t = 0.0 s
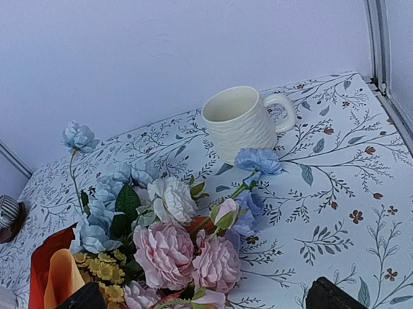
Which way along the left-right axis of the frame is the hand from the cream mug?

left

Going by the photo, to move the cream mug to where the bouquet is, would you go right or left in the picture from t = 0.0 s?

left

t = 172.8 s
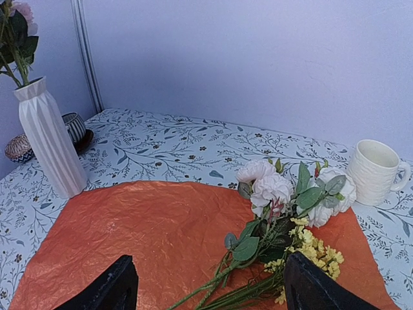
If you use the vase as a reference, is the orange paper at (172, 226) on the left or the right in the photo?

right

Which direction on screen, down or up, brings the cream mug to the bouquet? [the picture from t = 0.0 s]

down

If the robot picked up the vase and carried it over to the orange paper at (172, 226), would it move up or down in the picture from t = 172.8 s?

down

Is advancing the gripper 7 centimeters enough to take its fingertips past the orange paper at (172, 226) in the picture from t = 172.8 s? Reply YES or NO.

NO

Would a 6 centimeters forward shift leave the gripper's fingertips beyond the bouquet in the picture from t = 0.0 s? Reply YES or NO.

NO

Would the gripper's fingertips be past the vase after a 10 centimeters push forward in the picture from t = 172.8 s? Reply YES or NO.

NO

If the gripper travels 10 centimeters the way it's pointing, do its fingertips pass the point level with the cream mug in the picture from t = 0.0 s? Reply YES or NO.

NO

